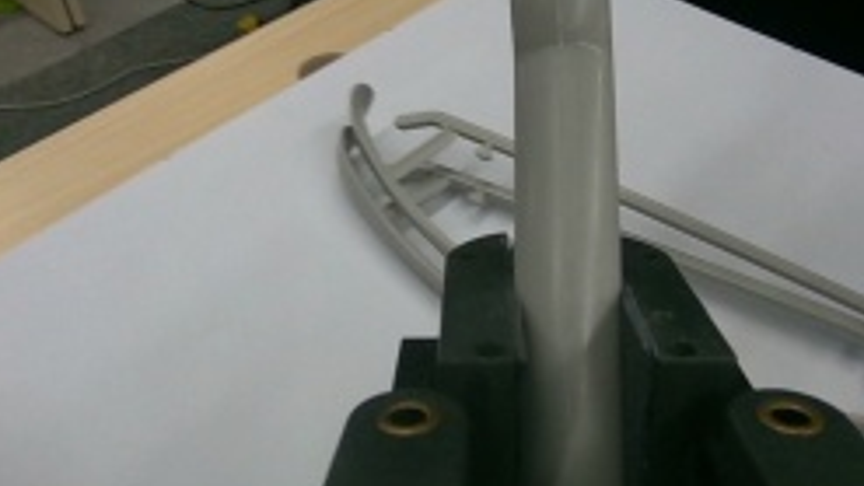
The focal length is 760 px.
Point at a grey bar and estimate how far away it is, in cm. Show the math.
Pixel: (564, 260)
Endpoints: (512, 246), (617, 242)
Size in the image = sqrt((617 - 512)**2 + (246 - 242)**2) = 105 px
Physical size ~ 1.3 cm
Distance = focal length * physical size / size in the image = 760 * 1.3 / 105 = 9.4 cm
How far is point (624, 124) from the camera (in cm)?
51.9
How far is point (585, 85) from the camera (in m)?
0.097
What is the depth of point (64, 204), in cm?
45.9
